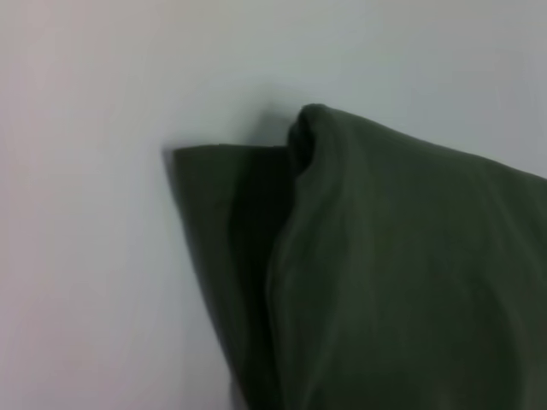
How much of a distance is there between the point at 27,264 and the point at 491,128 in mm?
274

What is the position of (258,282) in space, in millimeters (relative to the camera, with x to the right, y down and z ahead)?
(-3, 26, 181)

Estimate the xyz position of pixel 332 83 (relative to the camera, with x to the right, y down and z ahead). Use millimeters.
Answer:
(29, -56, 232)

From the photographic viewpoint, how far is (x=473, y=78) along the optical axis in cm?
31.5

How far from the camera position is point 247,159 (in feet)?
0.613

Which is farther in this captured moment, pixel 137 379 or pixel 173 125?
pixel 173 125

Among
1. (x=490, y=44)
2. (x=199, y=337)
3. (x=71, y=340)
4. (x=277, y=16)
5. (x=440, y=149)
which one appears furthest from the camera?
(x=490, y=44)

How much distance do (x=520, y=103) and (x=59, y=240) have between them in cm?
31.4

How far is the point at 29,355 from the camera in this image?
0.445 feet

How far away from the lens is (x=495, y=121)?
322 mm

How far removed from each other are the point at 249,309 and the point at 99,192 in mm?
63

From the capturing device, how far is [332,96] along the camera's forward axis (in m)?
0.230

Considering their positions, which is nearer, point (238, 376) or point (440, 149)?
point (238, 376)

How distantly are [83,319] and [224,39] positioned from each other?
11.4 cm

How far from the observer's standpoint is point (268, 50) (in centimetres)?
21.1

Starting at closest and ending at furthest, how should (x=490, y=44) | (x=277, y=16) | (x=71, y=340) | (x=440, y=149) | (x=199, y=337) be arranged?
(x=71, y=340) → (x=199, y=337) → (x=277, y=16) → (x=440, y=149) → (x=490, y=44)

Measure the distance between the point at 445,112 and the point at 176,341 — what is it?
0.201 m

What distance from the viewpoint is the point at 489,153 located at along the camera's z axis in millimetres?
310

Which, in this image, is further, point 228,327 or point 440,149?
point 440,149

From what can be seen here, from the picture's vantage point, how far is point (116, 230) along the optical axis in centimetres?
15.7

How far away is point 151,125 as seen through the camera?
0.171 meters

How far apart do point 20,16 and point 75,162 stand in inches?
1.75

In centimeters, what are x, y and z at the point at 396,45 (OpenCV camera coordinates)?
(6.6, -8.4, 26.9)
